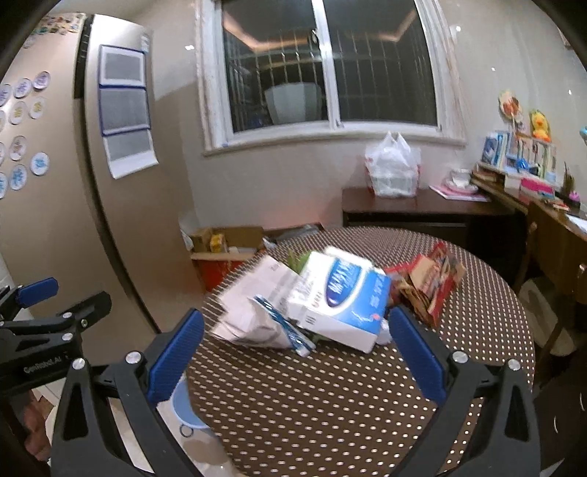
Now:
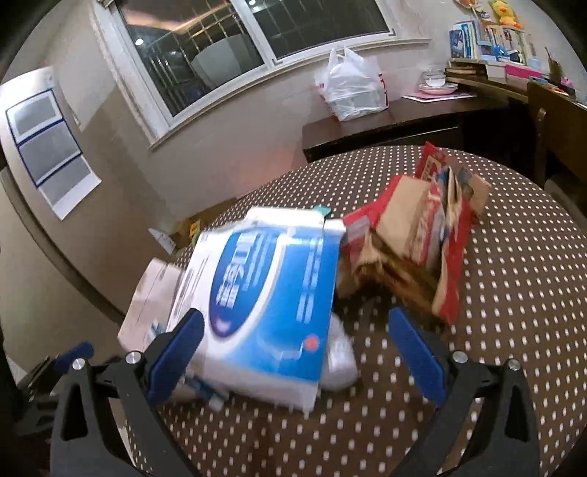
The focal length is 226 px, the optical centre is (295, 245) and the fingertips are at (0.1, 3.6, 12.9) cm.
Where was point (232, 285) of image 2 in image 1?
[338, 283]
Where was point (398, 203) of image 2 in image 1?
[419, 267]
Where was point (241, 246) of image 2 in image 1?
[342, 266]
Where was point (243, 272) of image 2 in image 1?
[344, 278]
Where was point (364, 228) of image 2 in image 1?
[397, 276]
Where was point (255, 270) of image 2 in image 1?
[351, 280]
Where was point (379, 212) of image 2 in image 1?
[411, 269]
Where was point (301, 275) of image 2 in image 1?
[373, 287]
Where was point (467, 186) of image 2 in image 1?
[454, 268]
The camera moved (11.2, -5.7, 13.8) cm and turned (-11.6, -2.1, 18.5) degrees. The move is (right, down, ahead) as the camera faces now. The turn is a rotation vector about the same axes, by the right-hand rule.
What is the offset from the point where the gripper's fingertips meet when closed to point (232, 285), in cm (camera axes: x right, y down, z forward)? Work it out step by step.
Same point in image 1: (338, 283)
Lens distortion: small
With the camera's turn undone = (338, 283) rotated by (11.6, 2.1, -18.5) degrees = (349, 221)
Parallax in x = 349 - 232 = 117 px
Pixels from centre = 349 - 295 = 54 px
Depth = (focal length * move right - pixels from centre * move ahead) / parallax = (226 * 11.2 - 54 * 13.8) / 117 = (2531.2 - 745.2) / 117 = 1786 / 117 = 15.3 cm
Right of the camera ~ -4.4 cm
Down from the camera ~ 2.8 cm
Offset = (right, down, depth) - fingertips = (-4.4, 2.8, 15.3) - (0.1, 3.6, 12.9) = (-4.5, -0.8, 2.4) cm
Between the fingers? no
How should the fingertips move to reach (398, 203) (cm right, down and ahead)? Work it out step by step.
Same point in image 1: (419, 267)
Lens distortion: too large to triangulate
Depth by eye ~ 14.3 cm
Right of the camera ~ 7.1 cm
Down from the camera ~ -2.9 cm
Offset = (right, down, depth) - fingertips = (7.1, -2.9, 14.3) - (0.1, 3.6, 12.9) = (7.0, -6.5, 1.4) cm
Between the fingers? no
